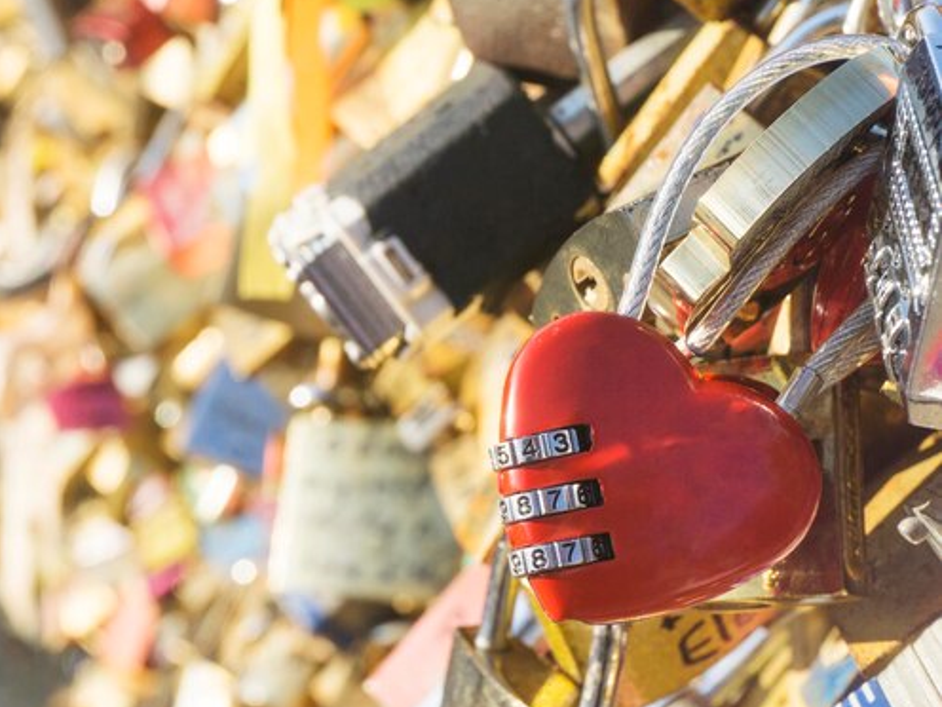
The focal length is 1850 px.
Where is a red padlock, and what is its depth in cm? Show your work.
Pixel: (640, 472)
Opposite edges: (504, 407), (796, 544)
Span in pixels = √((796 - 504)² + (544 - 407)²) = 323 px
True span ≈ 4.2 cm
Depth = focal length · true span / span in pixels = 1850 · 4.2 / 323 = 24.1 cm
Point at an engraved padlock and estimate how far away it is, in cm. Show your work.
Pixel: (356, 502)
Opposite edges: (323, 341), (384, 601)
Span in pixels = √((384 - 323)² + (601 - 341)²) = 267 px
True span ≈ 6.1 cm
Depth = focal length · true span / span in pixels = 1850 · 6.1 / 267 = 42.3 cm
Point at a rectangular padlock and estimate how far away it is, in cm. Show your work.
Pixel: (464, 185)
Opposite edges: (312, 303), (677, 37)
Span in pixels = √((677 - 312)² + (303 - 37)²) = 452 px
True span ≈ 7.9 cm
Depth = focal length · true span / span in pixels = 1850 · 7.9 / 452 = 32.3 cm
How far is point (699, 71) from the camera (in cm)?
31.2
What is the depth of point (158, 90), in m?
0.56
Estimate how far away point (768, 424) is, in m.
0.24
